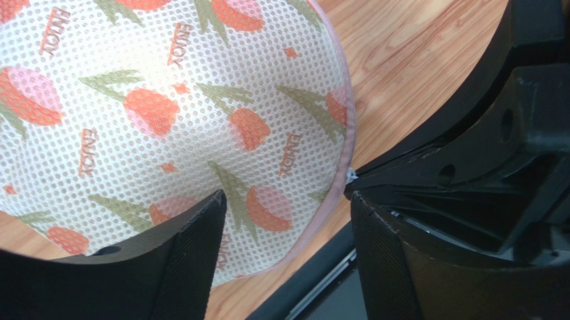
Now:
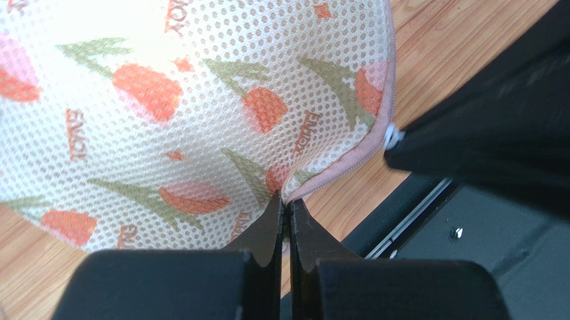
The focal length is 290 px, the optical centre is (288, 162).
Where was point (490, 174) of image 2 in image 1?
moved
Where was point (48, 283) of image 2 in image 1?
hidden
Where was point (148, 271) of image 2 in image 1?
on the gripper
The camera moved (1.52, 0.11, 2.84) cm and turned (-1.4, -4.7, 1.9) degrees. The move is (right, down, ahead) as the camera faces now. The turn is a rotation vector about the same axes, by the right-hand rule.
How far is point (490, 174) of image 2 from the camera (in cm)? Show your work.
Match in image 1: it moved, so can't triangulate
Depth by eye ≈ 10.5 cm
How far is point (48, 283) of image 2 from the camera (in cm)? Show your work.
Match in image 1: hidden, so can't triangulate
Depth by eye ≈ 15.8 cm
